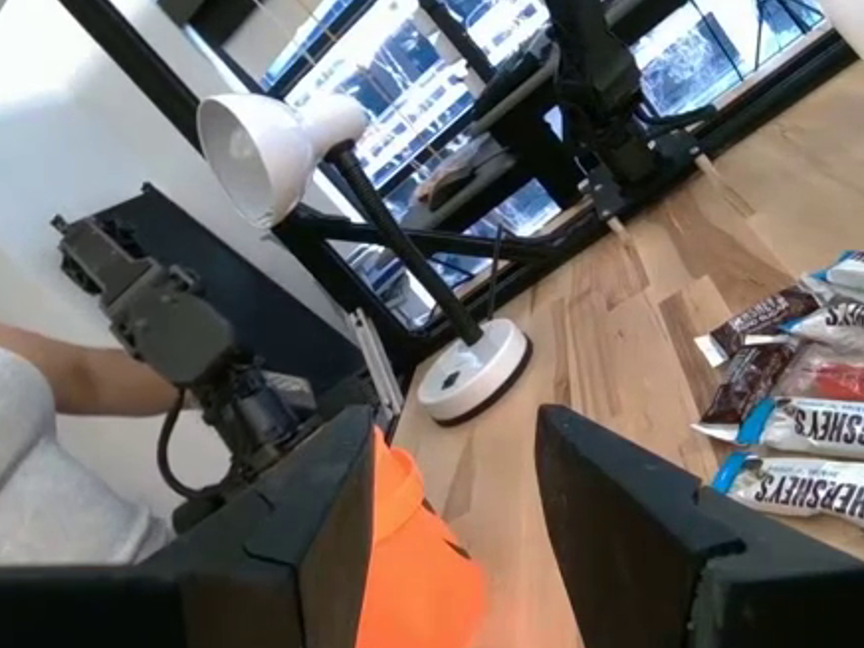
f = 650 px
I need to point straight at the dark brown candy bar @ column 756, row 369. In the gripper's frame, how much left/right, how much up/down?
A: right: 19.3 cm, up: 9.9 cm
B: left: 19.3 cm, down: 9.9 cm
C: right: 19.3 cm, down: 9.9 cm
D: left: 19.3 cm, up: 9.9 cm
C
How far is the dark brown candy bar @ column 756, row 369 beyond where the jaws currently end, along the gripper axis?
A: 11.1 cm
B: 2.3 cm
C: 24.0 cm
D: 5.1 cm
C
